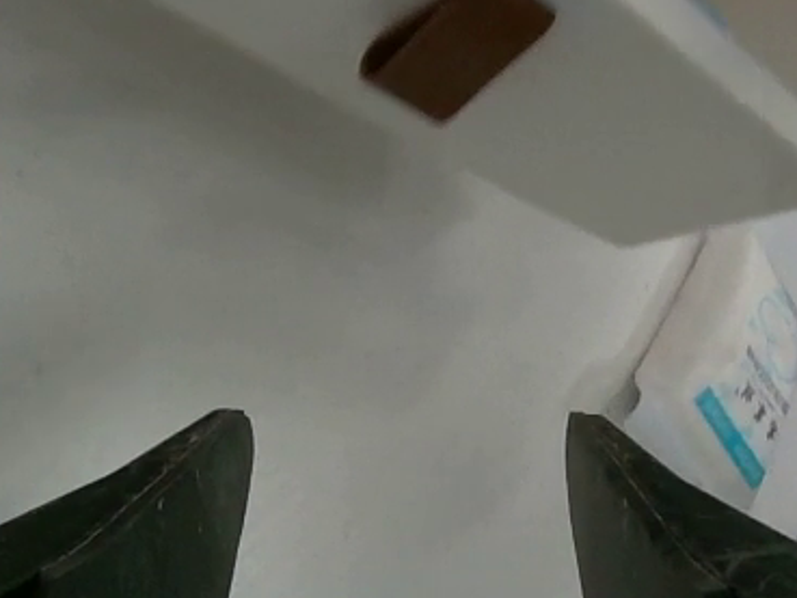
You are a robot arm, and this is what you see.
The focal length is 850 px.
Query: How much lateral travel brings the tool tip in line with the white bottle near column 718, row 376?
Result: Probably 13 cm right.
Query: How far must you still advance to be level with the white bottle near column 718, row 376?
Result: 15 cm more.
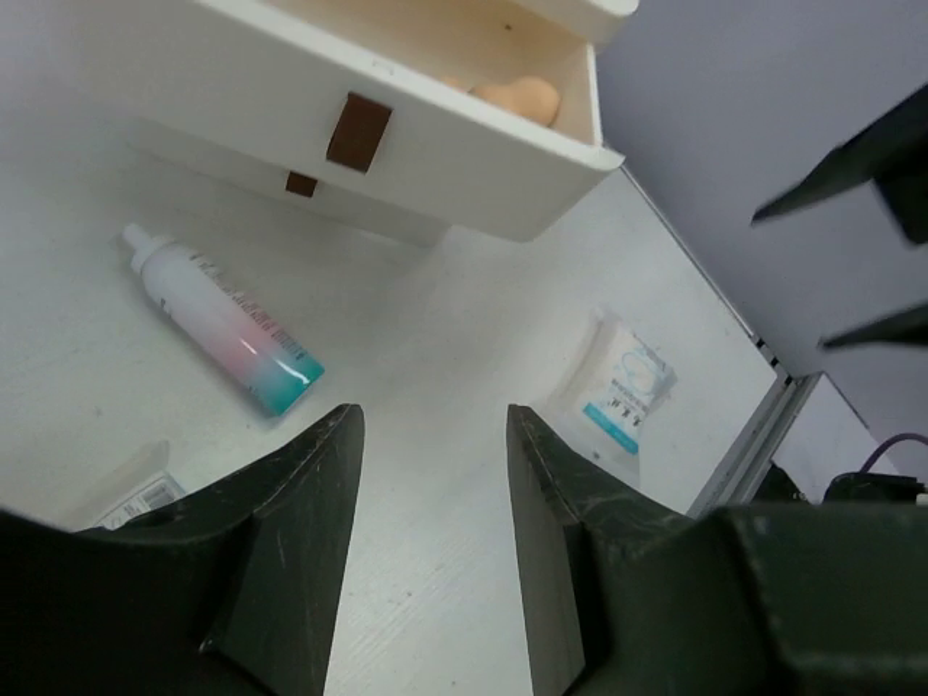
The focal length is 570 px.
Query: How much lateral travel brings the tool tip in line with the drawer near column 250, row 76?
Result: Probably 8 cm left.
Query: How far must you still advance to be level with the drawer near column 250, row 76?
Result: 16 cm more.
